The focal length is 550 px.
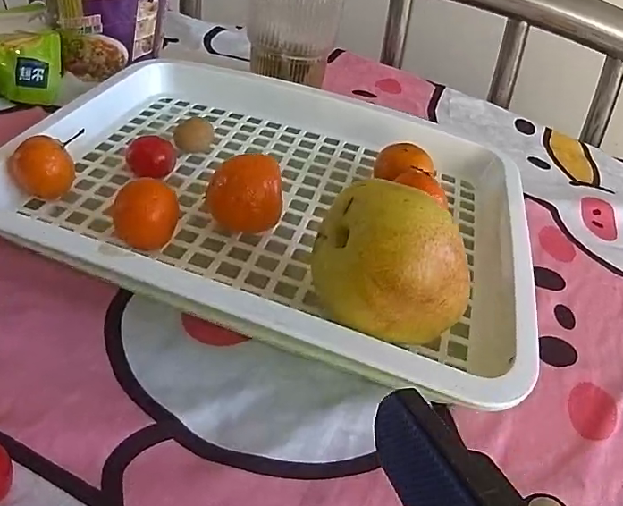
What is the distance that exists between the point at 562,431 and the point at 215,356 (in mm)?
185

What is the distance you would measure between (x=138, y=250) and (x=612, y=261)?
0.352m

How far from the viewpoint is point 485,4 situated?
577 mm

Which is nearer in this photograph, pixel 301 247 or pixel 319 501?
pixel 319 501

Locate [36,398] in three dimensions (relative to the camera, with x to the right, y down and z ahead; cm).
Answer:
(-11.5, 6.5, 20.9)

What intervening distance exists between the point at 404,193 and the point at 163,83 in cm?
28.4

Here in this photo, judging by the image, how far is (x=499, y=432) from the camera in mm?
250

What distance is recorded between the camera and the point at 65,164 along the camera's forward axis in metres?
0.286

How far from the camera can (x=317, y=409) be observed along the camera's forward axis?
24.0 cm

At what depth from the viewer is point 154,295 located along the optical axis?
0.230 metres

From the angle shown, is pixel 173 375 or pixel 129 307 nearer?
pixel 173 375

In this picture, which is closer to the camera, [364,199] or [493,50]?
[364,199]

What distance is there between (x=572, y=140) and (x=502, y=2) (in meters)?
0.170

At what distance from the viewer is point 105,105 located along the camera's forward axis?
374 mm

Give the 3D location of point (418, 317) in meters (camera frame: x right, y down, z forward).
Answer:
(0.047, 0.027, 0.231)

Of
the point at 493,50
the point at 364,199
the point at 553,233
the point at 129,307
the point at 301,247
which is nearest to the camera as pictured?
the point at 364,199

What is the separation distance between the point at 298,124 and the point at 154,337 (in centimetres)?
23.3

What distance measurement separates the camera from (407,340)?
24.0 cm

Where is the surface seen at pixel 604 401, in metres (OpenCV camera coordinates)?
(0.175, 0.082, 0.277)

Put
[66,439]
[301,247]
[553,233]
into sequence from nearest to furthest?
[66,439] < [301,247] < [553,233]

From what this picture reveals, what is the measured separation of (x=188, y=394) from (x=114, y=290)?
7.5 centimetres

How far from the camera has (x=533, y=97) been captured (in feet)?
5.176

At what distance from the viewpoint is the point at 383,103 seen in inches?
20.98
